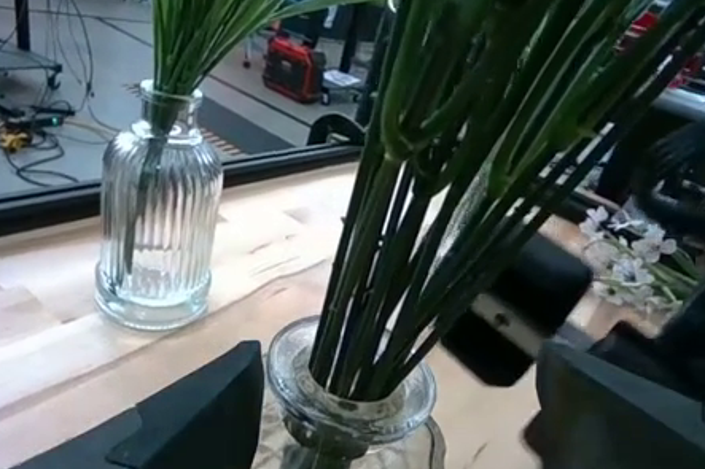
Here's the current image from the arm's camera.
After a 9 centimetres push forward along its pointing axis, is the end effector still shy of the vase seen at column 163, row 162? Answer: yes
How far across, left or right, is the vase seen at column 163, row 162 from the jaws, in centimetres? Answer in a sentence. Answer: The lateral offset of the vase seen at column 163, row 162 from the gripper fingertips is 10.8 centimetres to the left.
